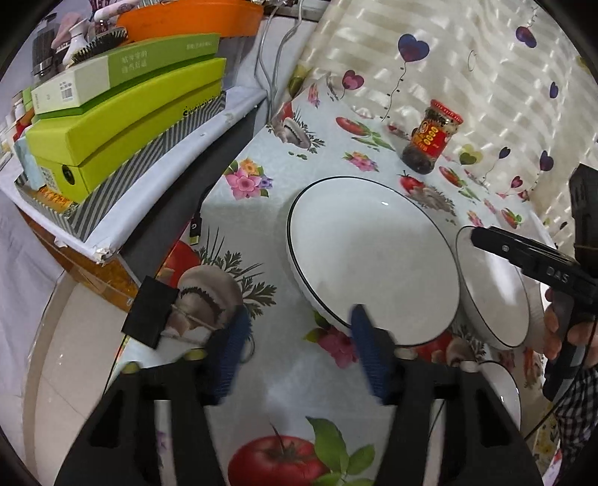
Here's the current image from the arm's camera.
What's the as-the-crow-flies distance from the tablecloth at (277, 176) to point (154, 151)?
0.152 metres
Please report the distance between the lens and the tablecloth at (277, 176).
0.247 metres
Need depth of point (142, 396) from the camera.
0.050 metres
